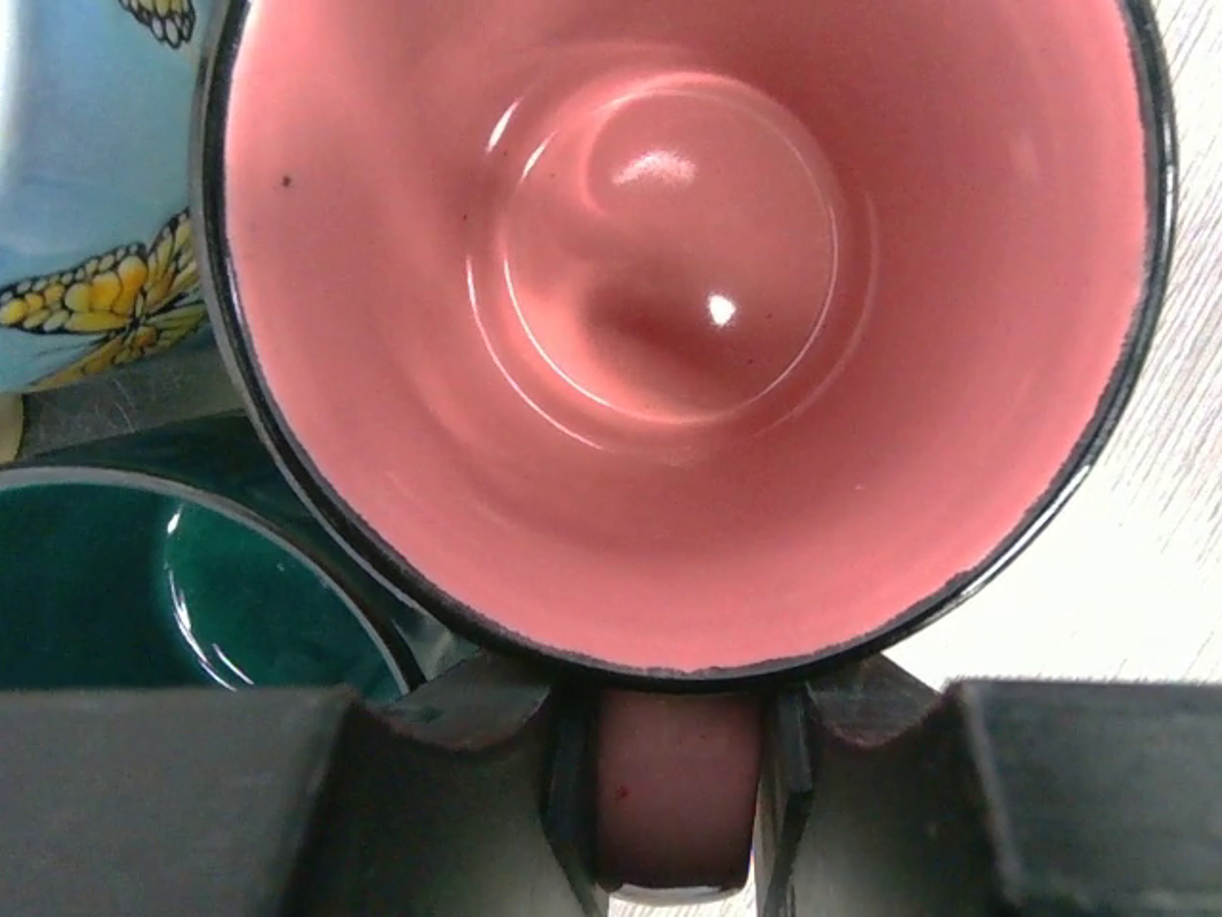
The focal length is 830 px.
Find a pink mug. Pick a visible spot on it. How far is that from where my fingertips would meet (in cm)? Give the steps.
Where the fingertips would meet: pixel (682, 563), depth ≈ 14.9 cm
Pink mug: pixel (682, 276), depth ≈ 12.9 cm
Ahead = object depth - fingertip depth = 12.9 - 14.9 = -2.0 cm
Right of the fingertips ≈ 0.0 cm
Down from the fingertips ≈ -4.7 cm
Straight-line distance = √(ahead² + right² + down²) = √((-2.0)² + 0.0² + (-4.7)²) = 5.1 cm
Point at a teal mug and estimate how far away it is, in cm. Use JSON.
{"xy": [109, 564], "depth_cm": 17.0}
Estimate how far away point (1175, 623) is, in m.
0.21
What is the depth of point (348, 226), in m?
0.09
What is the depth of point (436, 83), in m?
0.10
